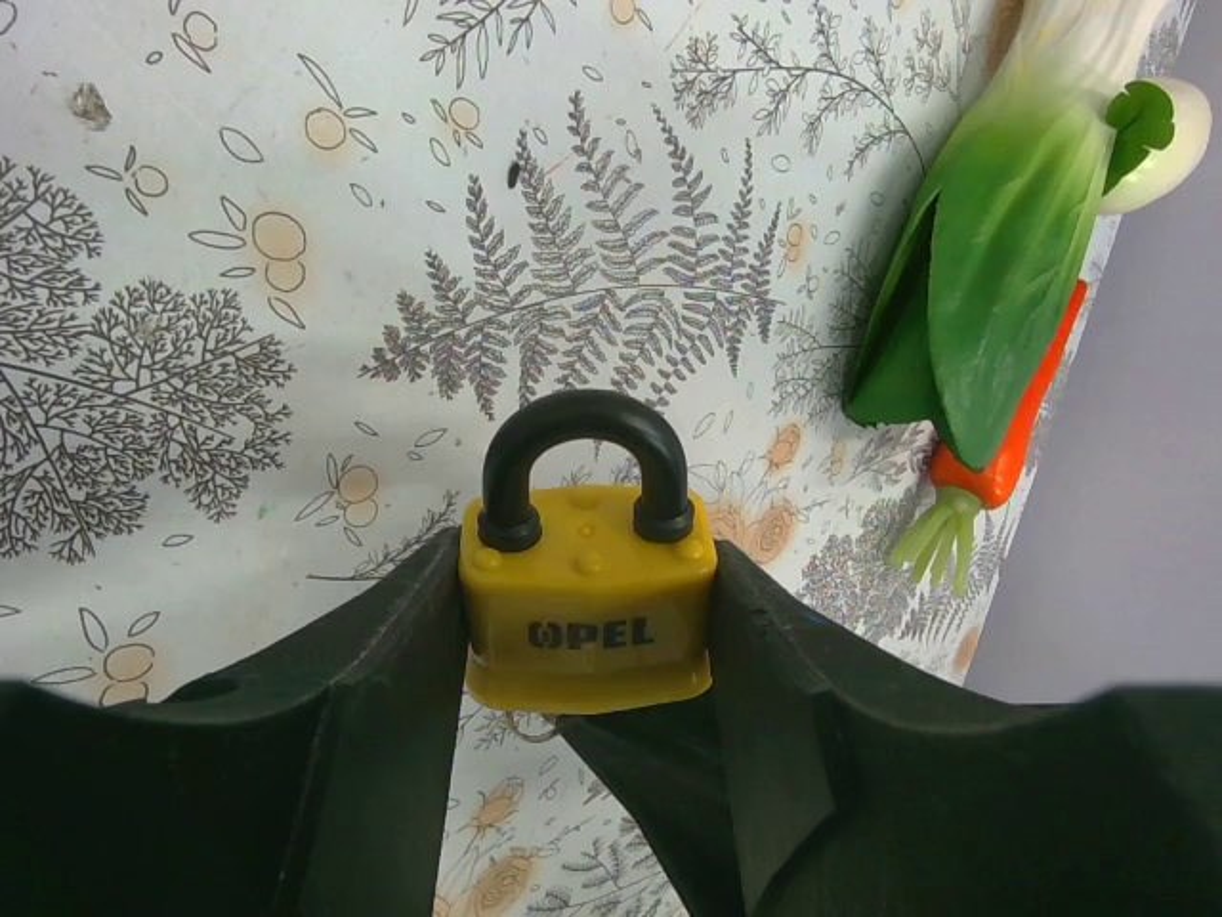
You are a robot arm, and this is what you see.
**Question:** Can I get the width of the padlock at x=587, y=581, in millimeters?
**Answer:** Roughly 43 mm.

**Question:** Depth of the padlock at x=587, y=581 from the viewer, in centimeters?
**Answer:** Roughly 12.4 cm.

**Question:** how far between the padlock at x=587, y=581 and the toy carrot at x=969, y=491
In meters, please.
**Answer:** Roughly 0.325 m.

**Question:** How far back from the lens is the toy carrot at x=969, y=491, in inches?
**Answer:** Roughly 15.1 in.

